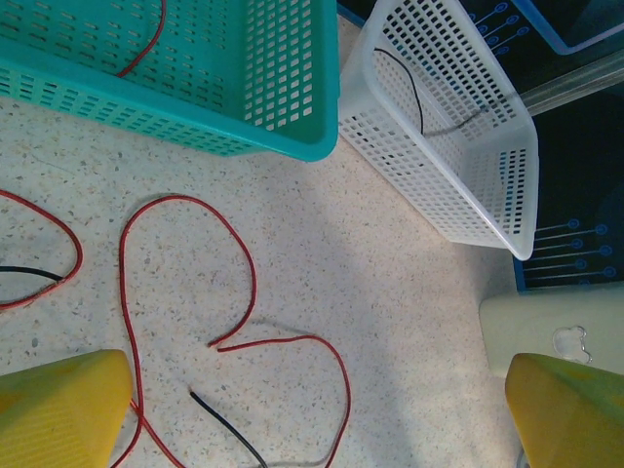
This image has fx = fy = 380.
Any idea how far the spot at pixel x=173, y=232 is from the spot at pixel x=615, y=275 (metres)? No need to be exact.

0.70m or so.

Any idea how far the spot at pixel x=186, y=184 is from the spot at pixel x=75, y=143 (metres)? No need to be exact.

0.08m or so.

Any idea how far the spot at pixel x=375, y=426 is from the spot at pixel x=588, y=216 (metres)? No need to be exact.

0.55m or so.

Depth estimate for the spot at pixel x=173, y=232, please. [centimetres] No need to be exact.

I'd say 30cm.

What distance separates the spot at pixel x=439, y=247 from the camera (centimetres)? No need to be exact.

The spot at pixel x=439, y=247 sits about 54cm away.

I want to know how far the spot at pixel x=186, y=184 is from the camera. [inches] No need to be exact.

Around 13in.

